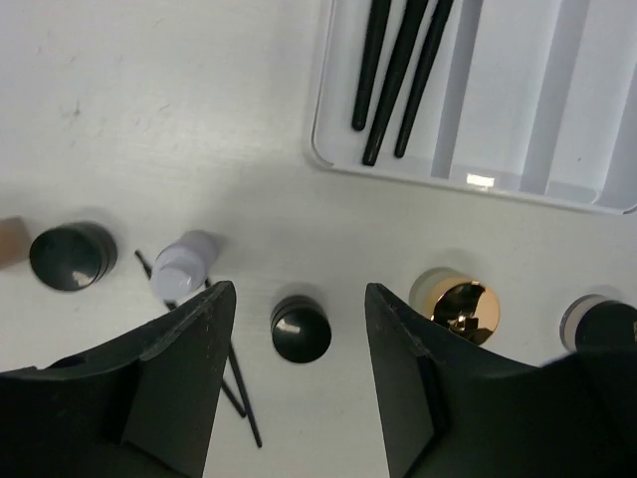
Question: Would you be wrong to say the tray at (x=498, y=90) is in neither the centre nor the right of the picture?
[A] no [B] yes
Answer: B

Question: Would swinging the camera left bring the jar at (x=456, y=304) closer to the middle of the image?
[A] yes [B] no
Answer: B

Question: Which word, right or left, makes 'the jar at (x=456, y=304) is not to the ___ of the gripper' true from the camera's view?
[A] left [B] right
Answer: A

